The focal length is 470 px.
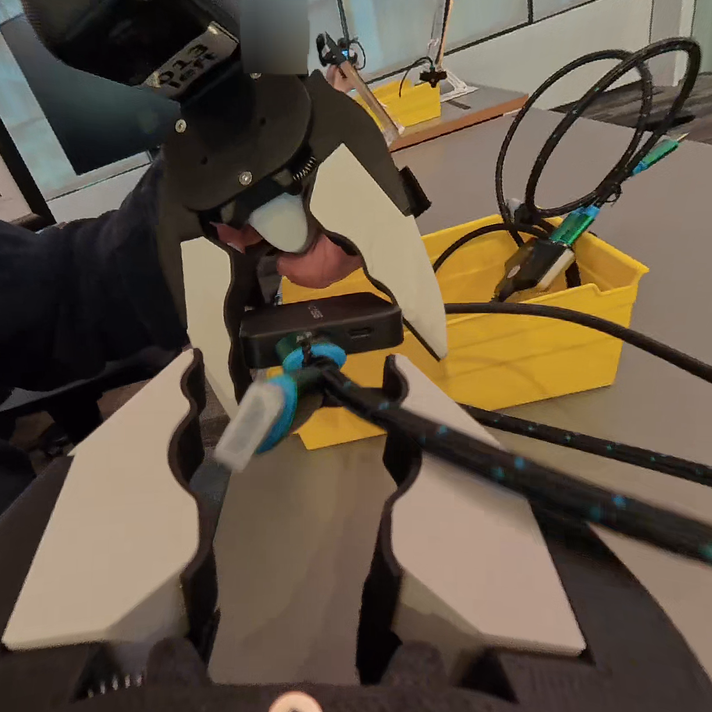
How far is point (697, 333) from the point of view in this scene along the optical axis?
0.456 metres

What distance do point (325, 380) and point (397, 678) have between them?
8.8cm

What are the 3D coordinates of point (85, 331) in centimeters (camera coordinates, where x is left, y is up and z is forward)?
(24.3, 2.1, 39.4)

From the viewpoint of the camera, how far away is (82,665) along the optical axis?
5.0 cm

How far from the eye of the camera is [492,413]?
0.387 m

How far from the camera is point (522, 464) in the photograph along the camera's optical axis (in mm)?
87

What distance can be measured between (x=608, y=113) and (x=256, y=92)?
4880mm

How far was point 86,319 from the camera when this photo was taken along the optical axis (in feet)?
1.270

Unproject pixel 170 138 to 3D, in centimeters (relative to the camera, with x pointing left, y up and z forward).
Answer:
(8.5, 9.7, 21.3)

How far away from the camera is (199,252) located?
211 millimetres

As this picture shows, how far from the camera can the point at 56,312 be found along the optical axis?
0.387 meters

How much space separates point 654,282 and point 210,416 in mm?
499

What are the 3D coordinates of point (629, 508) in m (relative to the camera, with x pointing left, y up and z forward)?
(-0.041, -0.024, 0.076)

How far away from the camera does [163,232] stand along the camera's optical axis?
0.217 meters

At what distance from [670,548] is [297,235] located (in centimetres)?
19.4

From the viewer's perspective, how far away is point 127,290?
0.355 meters
